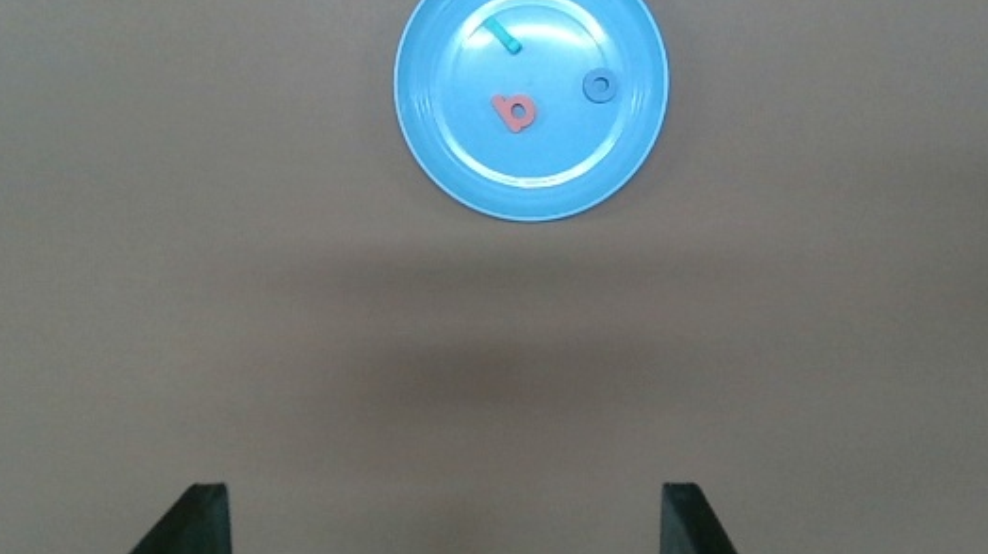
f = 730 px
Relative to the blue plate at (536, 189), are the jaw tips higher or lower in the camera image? The jaw tips are lower in the camera image.
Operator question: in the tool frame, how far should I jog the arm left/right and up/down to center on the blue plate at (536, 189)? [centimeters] Move the gripper 4.1 cm right and 5.3 cm up.
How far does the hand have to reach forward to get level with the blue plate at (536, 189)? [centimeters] Around 39.5 cm forward.
